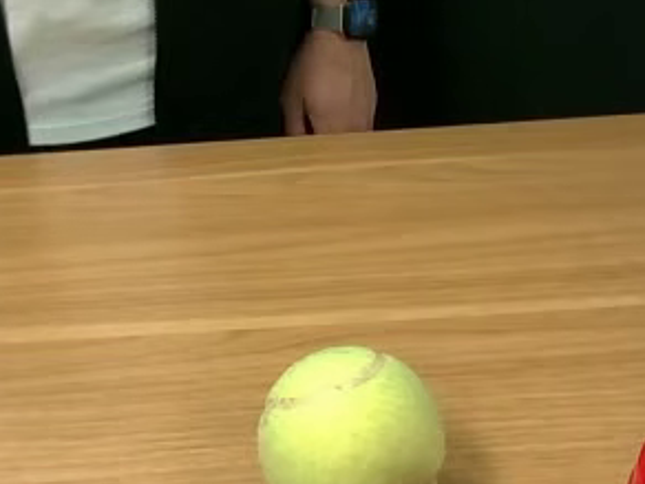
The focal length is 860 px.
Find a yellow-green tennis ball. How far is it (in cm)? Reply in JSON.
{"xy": [350, 440], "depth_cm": 27.5}
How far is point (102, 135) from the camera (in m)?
0.724
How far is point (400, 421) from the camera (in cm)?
28.2
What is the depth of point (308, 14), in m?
0.759
